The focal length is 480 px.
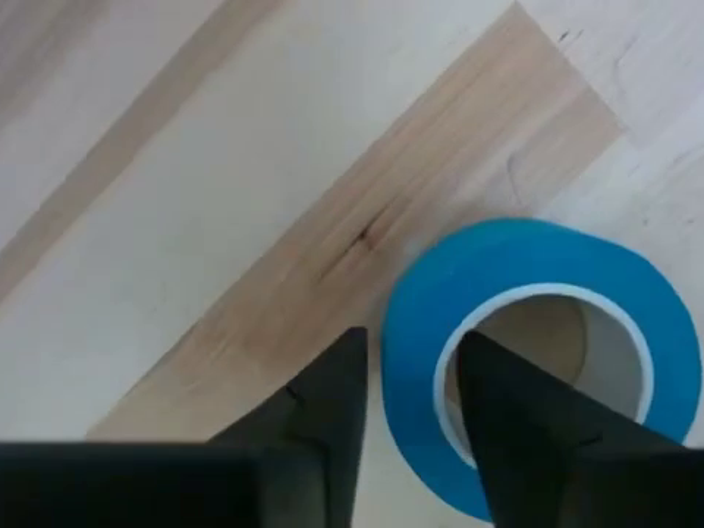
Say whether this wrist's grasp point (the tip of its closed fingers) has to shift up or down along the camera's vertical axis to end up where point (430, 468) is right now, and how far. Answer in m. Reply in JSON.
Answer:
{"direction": "down", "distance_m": 0.021}

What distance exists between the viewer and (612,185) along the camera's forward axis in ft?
0.350

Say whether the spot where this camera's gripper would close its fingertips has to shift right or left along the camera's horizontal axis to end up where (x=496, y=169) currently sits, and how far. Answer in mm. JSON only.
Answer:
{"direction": "right", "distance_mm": 19}

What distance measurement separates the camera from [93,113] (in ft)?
0.357

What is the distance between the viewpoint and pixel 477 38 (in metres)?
0.103

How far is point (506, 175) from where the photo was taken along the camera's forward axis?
0.107 meters

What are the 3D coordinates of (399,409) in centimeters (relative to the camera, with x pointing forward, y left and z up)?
(9.0, -0.9, -2.8)

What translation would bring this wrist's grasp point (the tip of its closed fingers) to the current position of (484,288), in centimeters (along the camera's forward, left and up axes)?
(-2.3, -1.0, 1.5)

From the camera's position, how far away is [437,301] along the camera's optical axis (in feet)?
0.283

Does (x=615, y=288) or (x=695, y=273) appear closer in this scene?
(x=615, y=288)

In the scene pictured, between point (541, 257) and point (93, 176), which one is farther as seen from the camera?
point (93, 176)

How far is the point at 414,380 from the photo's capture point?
0.089m

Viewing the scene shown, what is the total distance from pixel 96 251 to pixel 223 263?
0.030m

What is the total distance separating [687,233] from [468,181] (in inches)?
2.09

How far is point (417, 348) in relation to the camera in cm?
8.8

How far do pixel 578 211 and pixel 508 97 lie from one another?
0.031m

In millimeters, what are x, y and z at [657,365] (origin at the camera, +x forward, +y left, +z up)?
(89, -59, -20)

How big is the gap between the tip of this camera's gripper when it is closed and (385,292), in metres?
0.014

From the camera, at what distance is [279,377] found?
0.118 m

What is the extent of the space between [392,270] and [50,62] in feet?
0.293

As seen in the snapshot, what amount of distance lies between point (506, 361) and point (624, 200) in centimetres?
5.3

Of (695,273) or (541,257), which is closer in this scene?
(541,257)

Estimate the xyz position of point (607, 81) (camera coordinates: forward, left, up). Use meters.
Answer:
(0.103, -0.057, 0.040)

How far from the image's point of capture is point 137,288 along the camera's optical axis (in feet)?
0.378

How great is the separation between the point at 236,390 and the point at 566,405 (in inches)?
3.12
